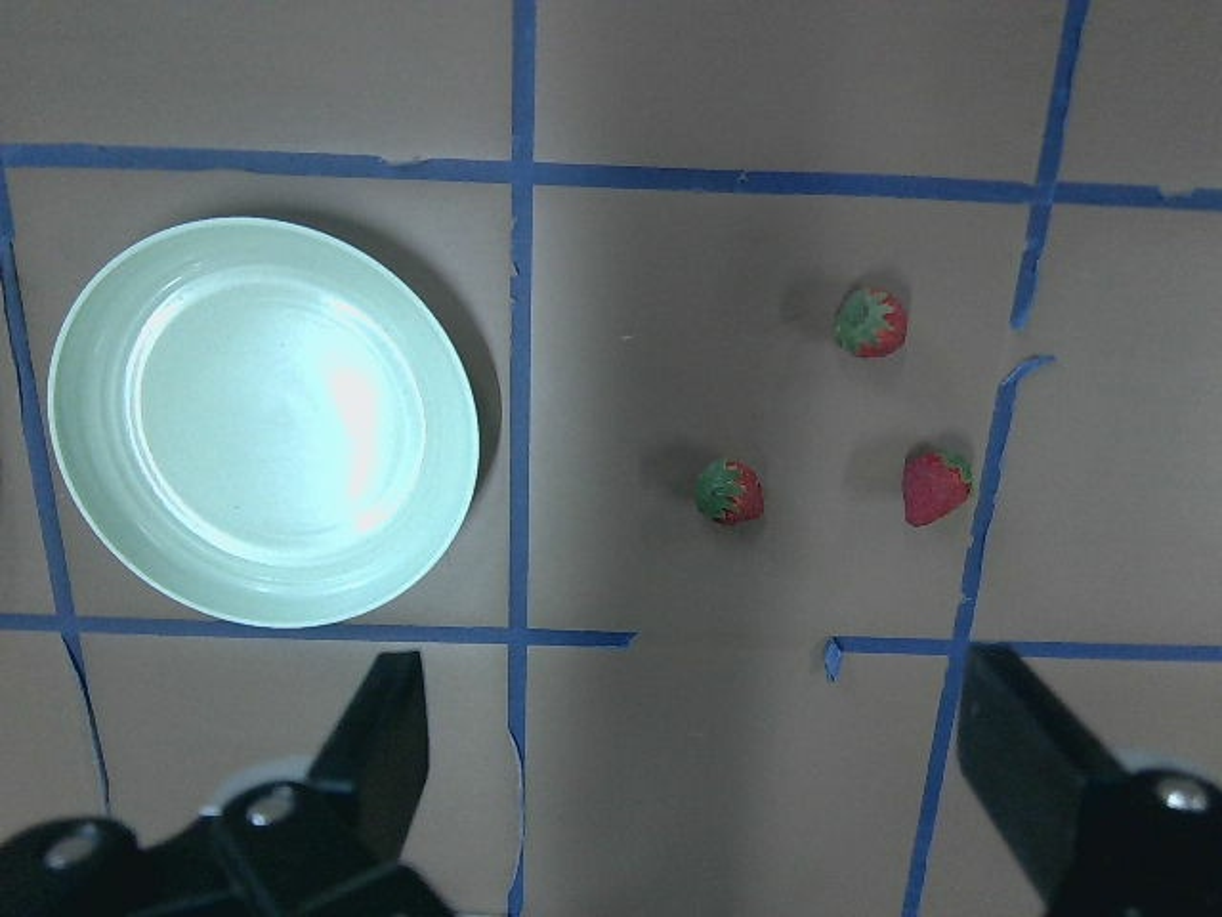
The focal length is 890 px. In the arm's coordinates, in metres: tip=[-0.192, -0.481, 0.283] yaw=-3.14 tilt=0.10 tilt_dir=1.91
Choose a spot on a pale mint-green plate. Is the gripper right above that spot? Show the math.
Pale mint-green plate: at (264, 434)
Where the gripper would land: (644, 364)
Offset right in the picture ≈ -0.184 m
Offset up in the picture ≈ -0.030 m
Picture right, in the arm's axes = (cos(yaw), sin(yaw)) = (cos(-3.14), sin(-3.14)) = (-1.000, -0.002)
Picture up, in the arm's axes = (-sin(yaw), cos(yaw)) = (0.002, -1.000)
Move = offset right × picture right + offset up × picture up = -0.184 × (-1.000, -0.002) + (-0.030) × (0.002, -1.000) = (0.184, 0.030) m
New position = tip + move = (-0.192, -0.481) + (0.184, 0.030) = (-0.008, -0.451) m
Length of the move = √(0.184² + 0.030²) = 0.186 m
Lined up (within 0.02 m)? 0.186 ≥ 0.02, so no
